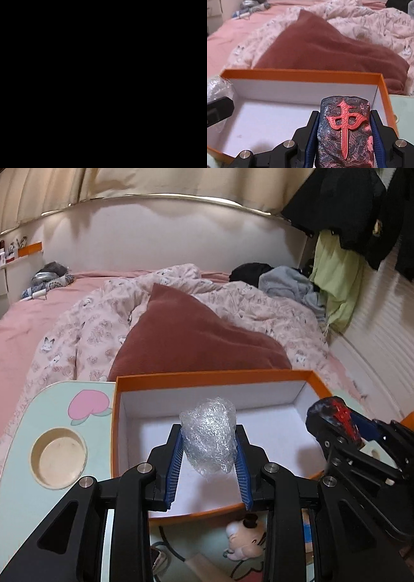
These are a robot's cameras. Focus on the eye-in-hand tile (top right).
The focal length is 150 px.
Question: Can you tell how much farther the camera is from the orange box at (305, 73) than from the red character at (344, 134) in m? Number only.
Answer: 0.105

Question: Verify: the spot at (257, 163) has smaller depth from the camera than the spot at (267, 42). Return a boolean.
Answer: true

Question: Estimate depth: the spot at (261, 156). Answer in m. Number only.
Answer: 0.079

